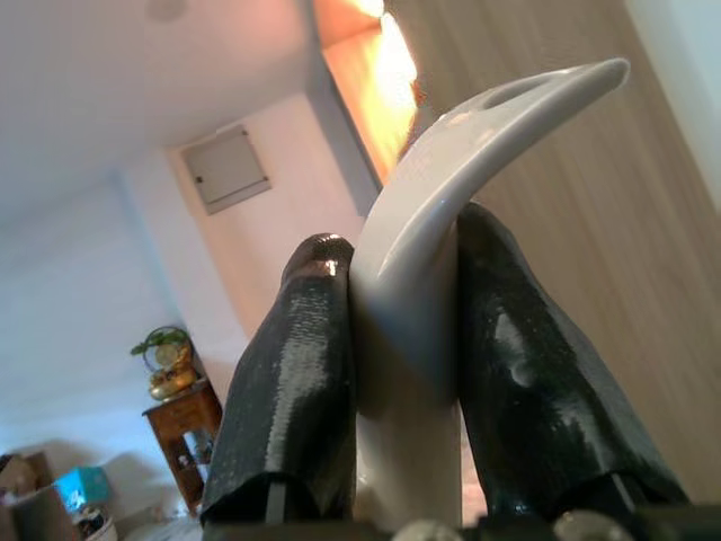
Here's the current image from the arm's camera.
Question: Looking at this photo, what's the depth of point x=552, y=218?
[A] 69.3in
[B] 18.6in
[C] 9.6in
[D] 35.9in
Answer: [D] 35.9in

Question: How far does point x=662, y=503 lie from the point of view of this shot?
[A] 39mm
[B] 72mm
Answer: [B] 72mm

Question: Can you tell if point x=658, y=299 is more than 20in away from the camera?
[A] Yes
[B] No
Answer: [A] Yes

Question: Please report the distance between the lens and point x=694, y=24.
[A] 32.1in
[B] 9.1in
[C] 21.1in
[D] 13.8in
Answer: [A] 32.1in

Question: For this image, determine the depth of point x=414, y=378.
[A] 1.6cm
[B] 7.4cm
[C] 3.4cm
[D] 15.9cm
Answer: [B] 7.4cm

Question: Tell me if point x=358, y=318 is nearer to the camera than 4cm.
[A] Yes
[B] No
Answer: [B] No

